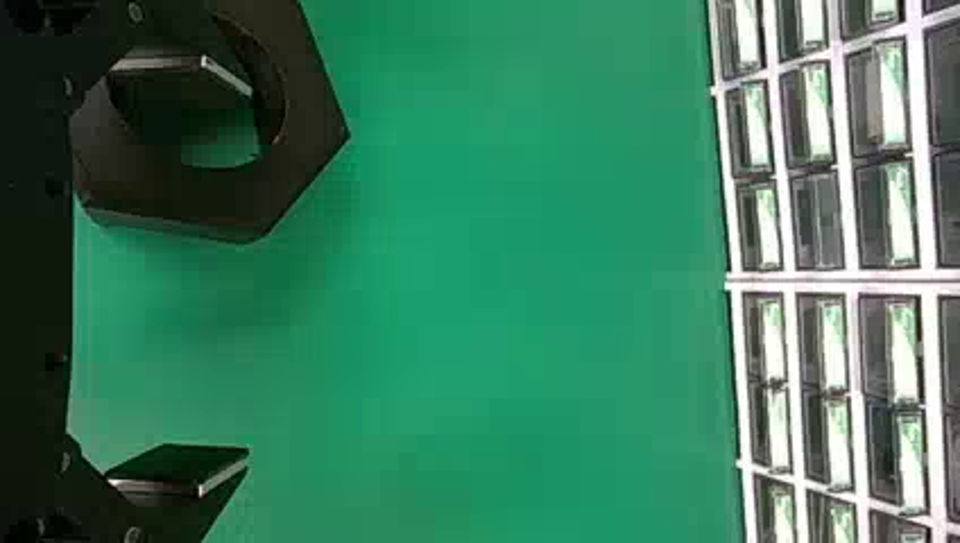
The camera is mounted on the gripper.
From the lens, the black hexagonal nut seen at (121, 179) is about 14.3cm away.
